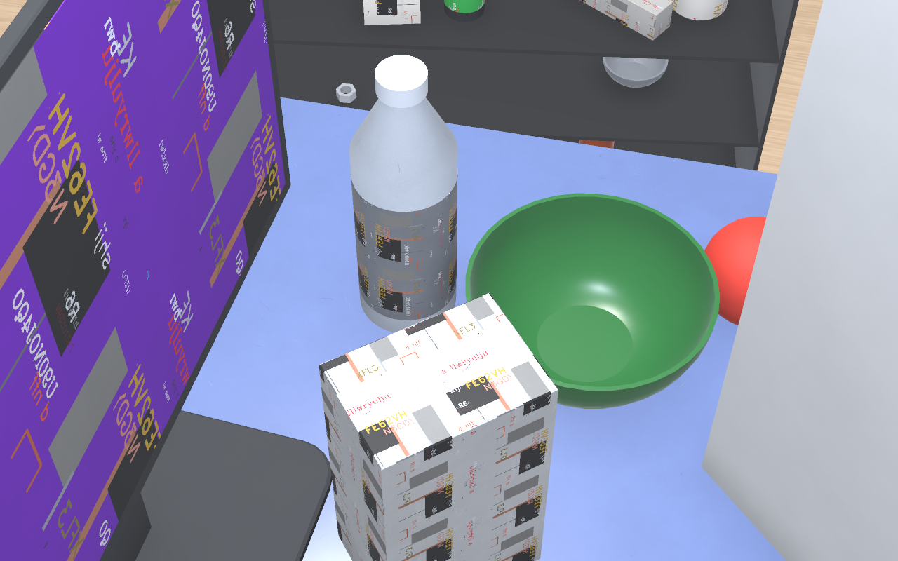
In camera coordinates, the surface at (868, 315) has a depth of 66.6 cm.
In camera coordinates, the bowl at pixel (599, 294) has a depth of 95.9 cm.
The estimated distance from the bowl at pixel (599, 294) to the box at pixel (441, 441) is 29.9 cm.
